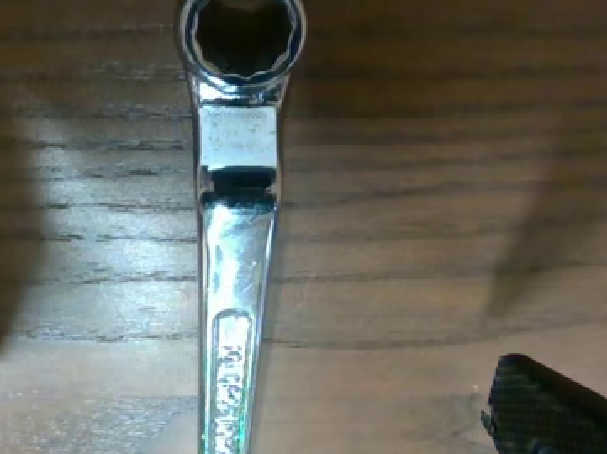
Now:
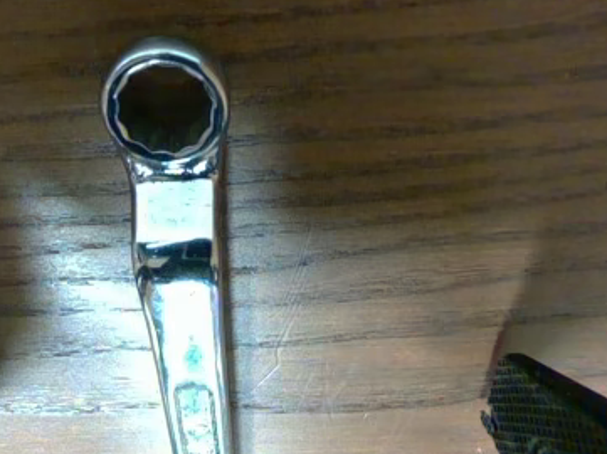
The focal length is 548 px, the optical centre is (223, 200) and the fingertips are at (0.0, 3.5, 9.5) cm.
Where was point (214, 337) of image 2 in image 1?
[261, 266]
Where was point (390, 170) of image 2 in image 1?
[439, 113]
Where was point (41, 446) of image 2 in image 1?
[57, 373]
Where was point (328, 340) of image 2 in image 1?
[354, 278]
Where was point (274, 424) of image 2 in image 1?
[289, 358]
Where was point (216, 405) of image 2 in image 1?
[251, 337]
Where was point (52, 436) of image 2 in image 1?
[70, 364]
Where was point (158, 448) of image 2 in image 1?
[175, 378]
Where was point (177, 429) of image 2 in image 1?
[209, 359]
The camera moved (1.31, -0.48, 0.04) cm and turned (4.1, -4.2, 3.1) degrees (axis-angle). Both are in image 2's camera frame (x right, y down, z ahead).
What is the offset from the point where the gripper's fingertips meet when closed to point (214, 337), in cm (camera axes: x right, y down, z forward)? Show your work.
Same point in image 1: (261, 266)
Lens distortion: small
With the camera's turn undone = (261, 266) rotated by (-4.1, 4.2, -3.1) degrees = (307, 304)
Parallax in x = 307 - 214 = 93 px
Pixels from centre = 307 - 223 = 84 px
Depth = (focal length * move right - pixels from centre * move ahead) / parallax = (548 * 1.31 - 84 * 0.04) / 93 = (717.88 - 3.36) / 93 = 714.52 / 93 = 7.7 cm
Right of the camera = (x - centre x) * depth / focal length = (214 - 223) * 7.7 / 548 = -0.1 cm
Down from the camera = (y - centre y) * depth / focal length = (337 - 200) * 7.7 / 548 = 1.9 cm
Offset = (right, down, depth) - fingertips = (-0.1, 1.9, 7.7) - (0.0, 3.5, 9.5) = (-0.1, -1.6, -1.8) cm
Would the fingertips close on that exact spot? no
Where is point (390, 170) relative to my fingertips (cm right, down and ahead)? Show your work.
Same point in image 1: (439, 113)
Lens distortion: small
With the camera's turn undone = (439, 113) rotated by (-4.1, 4.2, -3.1) degrees = (480, 138)
Parallax in x = 480 - 390 = 90 px
Pixels from centre = 480 - 223 = 257 px
Depth = (focal length * move right - pixels from centre * move ahead) / parallax = (548 * 1.31 - 257 * 0.04) / 90 = (717.88 - 10.28) / 90 = 707.6 / 90 = 7.9 cm
Right of the camera = (x - centre x) * depth / focal length = (390 - 223) * 7.9 / 548 = 2.4 cm
Down from the camera = (y - centre y) * depth / focal length = (170 - 200) * 7.9 / 548 = -0.4 cm
Offset = (right, down, depth) - fingertips = (2.4, -0.4, 7.9) - (0.0, 3.5, 9.5) = (2.4, -3.9, -1.6) cm
Would the fingertips close on that exact spot? no
